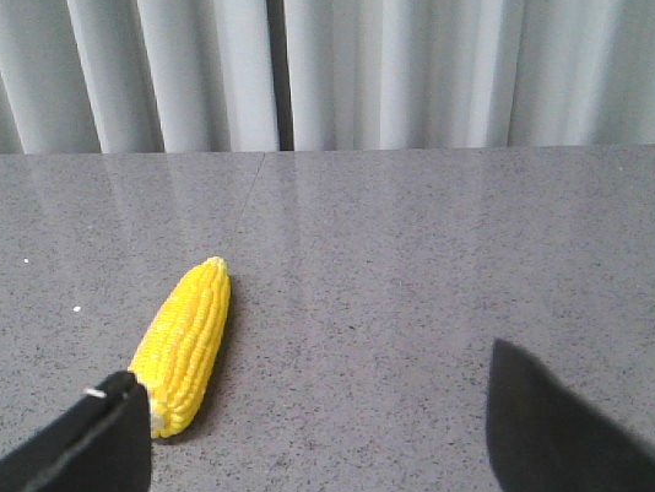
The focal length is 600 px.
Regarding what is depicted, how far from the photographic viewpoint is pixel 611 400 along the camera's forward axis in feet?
1.297

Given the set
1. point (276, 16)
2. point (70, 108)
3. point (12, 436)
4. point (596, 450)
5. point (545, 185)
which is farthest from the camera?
point (70, 108)

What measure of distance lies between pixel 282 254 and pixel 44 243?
24.2cm

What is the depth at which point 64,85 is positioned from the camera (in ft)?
2.550

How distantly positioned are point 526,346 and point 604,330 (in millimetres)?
62

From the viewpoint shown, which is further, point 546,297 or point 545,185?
point 545,185

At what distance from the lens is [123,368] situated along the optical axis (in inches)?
17.03

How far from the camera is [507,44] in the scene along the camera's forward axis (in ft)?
2.310

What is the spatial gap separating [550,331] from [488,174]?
0.908 feet

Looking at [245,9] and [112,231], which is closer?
[112,231]

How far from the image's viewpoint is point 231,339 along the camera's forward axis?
46.0 cm

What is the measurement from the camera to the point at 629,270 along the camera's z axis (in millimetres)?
519

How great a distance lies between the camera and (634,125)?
0.752 meters

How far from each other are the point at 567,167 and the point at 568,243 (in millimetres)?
173

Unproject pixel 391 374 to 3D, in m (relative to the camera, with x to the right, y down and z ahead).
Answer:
(0.045, 0.089, 0.422)

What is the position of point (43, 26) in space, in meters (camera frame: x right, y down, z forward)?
(-0.348, -0.269, 0.737)

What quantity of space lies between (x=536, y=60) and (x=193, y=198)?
432mm

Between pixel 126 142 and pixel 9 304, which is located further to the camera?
pixel 126 142

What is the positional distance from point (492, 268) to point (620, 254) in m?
0.113

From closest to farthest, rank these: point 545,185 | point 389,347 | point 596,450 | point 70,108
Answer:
point 596,450, point 389,347, point 545,185, point 70,108

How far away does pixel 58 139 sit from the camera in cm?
80.8

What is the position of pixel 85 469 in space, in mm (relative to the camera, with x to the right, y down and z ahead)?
(-35, 32, 86)

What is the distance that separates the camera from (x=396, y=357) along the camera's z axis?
1.432 ft
